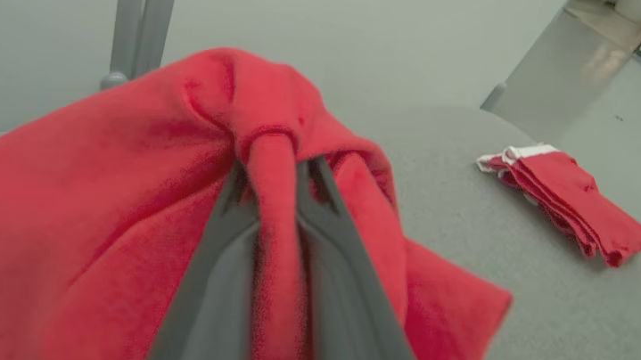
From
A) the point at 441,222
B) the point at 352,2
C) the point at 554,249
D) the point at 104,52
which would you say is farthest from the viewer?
the point at 352,2

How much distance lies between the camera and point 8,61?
51.1 centimetres

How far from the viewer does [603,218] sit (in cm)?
50.1

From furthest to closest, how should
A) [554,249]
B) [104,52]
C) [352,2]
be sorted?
[352,2]
[104,52]
[554,249]

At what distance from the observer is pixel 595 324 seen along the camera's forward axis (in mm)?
428

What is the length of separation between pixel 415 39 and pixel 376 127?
1.517 ft

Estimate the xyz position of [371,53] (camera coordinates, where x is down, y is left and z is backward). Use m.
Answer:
(-0.256, -0.103, -0.874)

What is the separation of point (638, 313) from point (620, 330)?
0.053 m

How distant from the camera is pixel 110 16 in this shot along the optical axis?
53.9 cm

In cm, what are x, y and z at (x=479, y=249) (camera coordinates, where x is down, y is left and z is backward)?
(6.2, -14.4, -42.9)

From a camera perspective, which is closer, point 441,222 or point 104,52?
point 441,222

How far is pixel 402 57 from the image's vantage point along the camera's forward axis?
92.9 cm

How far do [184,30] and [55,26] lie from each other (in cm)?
17.9

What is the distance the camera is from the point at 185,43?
2.084 ft

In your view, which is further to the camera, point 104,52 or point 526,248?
point 104,52

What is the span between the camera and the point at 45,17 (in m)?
0.493

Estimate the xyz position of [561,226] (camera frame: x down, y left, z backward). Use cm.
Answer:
(4.8, -25.5, -50.3)

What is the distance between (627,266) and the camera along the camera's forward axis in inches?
20.91

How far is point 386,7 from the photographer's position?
0.795m

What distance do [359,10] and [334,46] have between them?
0.080 m

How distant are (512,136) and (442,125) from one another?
0.139 meters

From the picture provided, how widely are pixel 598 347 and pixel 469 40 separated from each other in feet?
2.497

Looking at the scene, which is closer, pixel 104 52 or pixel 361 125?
pixel 361 125
